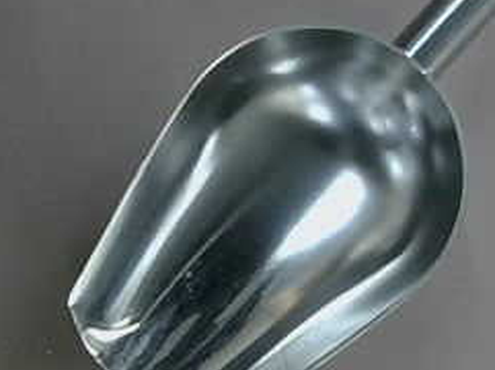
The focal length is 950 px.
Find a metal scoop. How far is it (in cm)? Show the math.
Pixel: (274, 231)
Endpoints: (253, 38), (463, 172)
Apparent size = sqrt((463 - 253)^2 + (172 - 38)^2) = 249 px
Actual size: about 7.8 cm
Distance from the camera = focal length * actual size / apparent size = 950 * 7.8 / 249 = 29.8 cm
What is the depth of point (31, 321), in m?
0.339
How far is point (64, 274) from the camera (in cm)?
34.0
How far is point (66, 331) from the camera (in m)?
0.338
